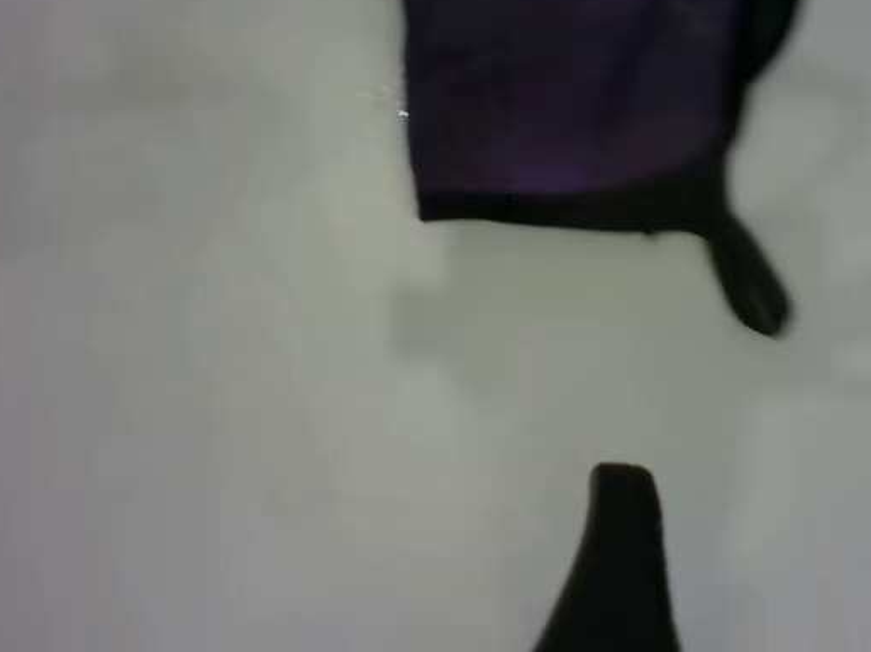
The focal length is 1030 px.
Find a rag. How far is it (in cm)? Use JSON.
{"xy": [578, 11], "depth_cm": 32.1}
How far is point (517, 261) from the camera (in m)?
0.34
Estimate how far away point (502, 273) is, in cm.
33.9
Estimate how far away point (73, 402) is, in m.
0.33
